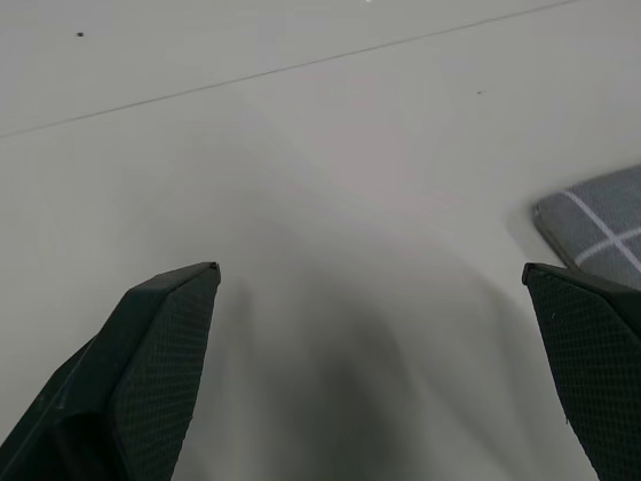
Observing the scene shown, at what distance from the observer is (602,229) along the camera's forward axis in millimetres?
144

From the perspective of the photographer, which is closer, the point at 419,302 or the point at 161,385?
the point at 161,385

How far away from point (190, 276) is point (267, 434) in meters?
0.049

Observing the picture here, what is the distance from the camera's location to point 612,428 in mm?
68

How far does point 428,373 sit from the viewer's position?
0.125m

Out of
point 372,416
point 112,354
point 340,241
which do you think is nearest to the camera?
point 112,354

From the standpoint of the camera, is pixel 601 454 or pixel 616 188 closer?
pixel 601 454

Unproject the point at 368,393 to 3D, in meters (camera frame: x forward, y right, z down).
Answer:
(0.122, 0.013, 0.041)

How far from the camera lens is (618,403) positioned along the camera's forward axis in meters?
0.067

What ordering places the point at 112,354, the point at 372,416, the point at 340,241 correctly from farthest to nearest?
the point at 340,241
the point at 372,416
the point at 112,354

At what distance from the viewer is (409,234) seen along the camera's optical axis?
0.505 feet

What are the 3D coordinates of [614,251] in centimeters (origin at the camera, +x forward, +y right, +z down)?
(13.9, 9.2, 0.3)

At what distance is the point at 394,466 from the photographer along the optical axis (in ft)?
0.362

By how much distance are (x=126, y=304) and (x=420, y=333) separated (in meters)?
0.086

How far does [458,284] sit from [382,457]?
58 millimetres

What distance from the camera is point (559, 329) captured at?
8.8 centimetres

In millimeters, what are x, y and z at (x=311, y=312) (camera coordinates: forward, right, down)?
(136, -3, 21)

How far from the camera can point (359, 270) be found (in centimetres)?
14.5

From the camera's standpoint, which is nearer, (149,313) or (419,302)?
(149,313)

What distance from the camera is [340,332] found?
0.132m

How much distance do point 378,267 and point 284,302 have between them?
32 mm

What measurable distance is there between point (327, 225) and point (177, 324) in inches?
3.32

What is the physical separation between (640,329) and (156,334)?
0.236 feet
